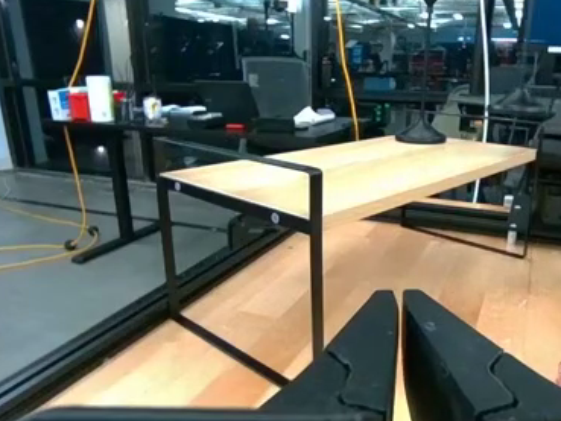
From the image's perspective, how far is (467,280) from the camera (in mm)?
562

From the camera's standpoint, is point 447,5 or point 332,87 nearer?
point 447,5

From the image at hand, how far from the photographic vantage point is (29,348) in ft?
6.71

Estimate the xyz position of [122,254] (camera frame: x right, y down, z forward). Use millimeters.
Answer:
(-890, 255, 2960)

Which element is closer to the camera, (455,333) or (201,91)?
(455,333)

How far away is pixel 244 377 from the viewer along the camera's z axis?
40.3cm

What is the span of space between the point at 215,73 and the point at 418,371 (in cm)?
367.6

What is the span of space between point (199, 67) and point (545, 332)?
3.46 m

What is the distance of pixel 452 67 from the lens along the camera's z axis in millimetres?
2847

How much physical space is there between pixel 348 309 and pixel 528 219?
33.5cm

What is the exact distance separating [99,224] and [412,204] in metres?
2.91

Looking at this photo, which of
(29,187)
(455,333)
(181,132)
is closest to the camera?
(455,333)

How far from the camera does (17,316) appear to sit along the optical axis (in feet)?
7.51

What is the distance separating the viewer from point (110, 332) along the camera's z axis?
0.46m

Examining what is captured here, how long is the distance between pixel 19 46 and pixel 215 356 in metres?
4.11

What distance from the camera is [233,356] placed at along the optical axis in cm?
43.4

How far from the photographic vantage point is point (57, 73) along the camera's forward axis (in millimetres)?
3861

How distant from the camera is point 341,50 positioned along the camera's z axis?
9.825 feet

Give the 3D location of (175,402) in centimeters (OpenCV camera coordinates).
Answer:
(-7.7, 14.4, 37.8)

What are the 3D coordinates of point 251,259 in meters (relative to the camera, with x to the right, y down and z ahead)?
(-0.035, 0.064, 0.652)

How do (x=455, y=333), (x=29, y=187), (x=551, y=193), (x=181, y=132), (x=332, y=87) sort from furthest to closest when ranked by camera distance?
(x=29, y=187), (x=332, y=87), (x=181, y=132), (x=551, y=193), (x=455, y=333)

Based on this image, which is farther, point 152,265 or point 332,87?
point 332,87

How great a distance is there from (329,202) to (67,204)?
12.540ft
